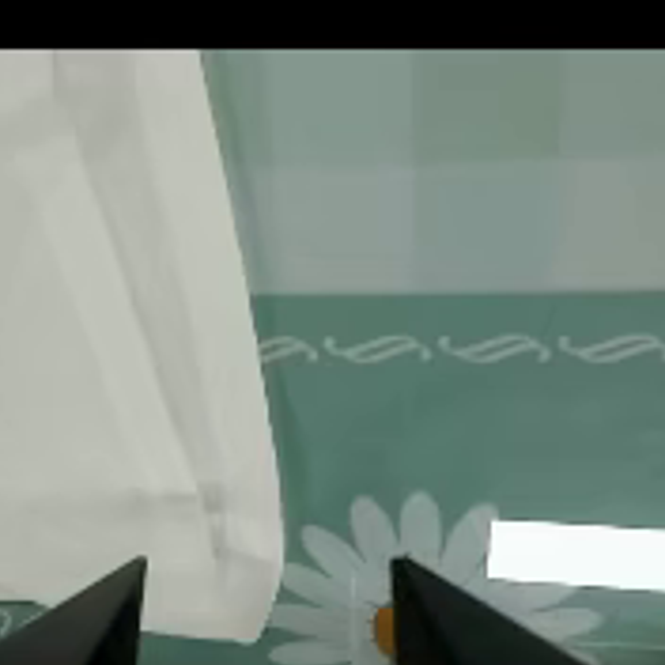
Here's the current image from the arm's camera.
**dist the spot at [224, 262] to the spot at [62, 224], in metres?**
roughly 0.053 metres

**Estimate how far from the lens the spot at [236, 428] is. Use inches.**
roughly 11.6 inches

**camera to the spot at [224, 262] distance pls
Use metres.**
roughly 0.274 metres

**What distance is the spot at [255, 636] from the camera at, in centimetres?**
roughly 32.9 centimetres

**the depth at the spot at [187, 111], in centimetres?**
roughly 25.8 centimetres

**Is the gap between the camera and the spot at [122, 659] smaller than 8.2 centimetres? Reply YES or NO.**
NO

